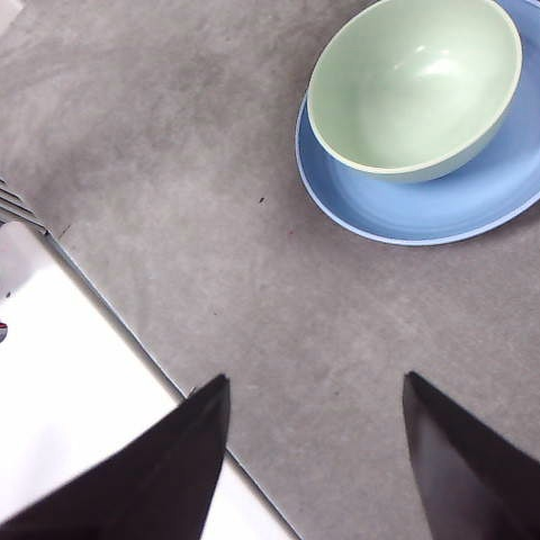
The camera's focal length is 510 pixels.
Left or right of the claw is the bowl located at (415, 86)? right
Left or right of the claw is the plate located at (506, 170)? right
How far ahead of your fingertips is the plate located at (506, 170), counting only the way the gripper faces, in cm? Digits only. 23.4
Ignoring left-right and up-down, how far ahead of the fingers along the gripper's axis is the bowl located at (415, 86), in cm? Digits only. 29.8
